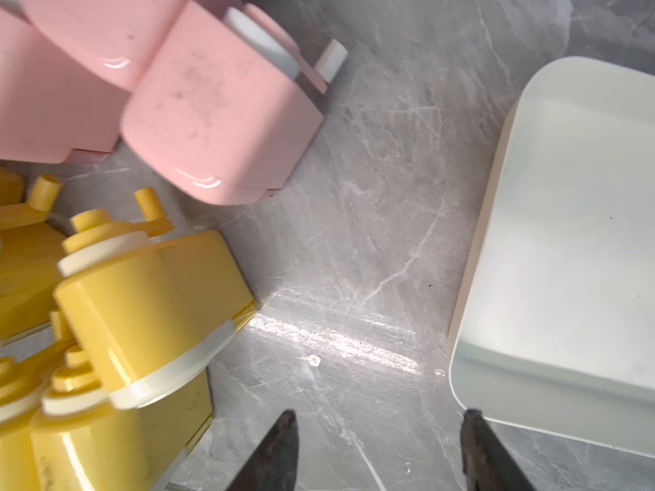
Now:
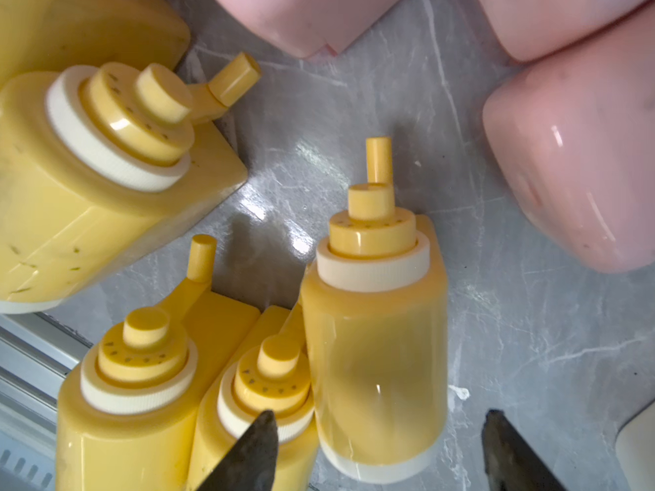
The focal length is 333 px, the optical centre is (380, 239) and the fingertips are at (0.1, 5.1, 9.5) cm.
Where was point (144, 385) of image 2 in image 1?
out of view
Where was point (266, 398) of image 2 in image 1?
[70, 379]
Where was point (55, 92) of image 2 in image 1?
out of view
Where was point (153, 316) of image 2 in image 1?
out of view
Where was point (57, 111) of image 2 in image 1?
out of view
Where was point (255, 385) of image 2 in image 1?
[62, 374]
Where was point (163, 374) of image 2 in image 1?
[6, 396]
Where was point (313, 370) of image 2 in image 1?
[84, 341]
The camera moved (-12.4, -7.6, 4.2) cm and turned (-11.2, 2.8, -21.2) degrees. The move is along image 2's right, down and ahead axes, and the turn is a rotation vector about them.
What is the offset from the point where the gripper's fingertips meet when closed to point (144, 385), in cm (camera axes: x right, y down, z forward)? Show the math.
Same point in image 1: out of view, so can't triangulate
Depth ≈ 11.3 cm
Right of the camera ≈ -8.0 cm
Down from the camera ≈ 4.6 cm
Offset = (right, down, depth) - fingertips = (-8.0, 4.6, 11.3) - (0.1, 5.1, 9.5) = (-8.1, -0.5, 1.8) cm
Between the fingers? no
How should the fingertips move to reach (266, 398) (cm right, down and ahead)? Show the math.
Same point in image 1: (70, 379)
Lens distortion: small
Corrected for the turn = (70, 379) rotated by (11.2, -2.8, 21.2) degrees = (29, 190)
Shift in x = 29 - 266 = -237 px
Pixels from centre = 29 - 380 = -351 px
Depth = (focal length × move right - pixels from centre × move ahead) / shift = (333 × (-12.4) - (-351) × 4.2) / (-237) = (-4129.2 - (-1474.2)) / (-237) = -2655 / (-237) = 11.2 cm
Right of the camera ≈ -3.8 cm
Down from the camera ≈ 5.0 cm
Offset = (right, down, depth) - fingertips = (-3.8, 5.0, 11.2) - (0.1, 5.1, 9.5) = (-3.9, -0.1, 1.7) cm
Between the fingers? no
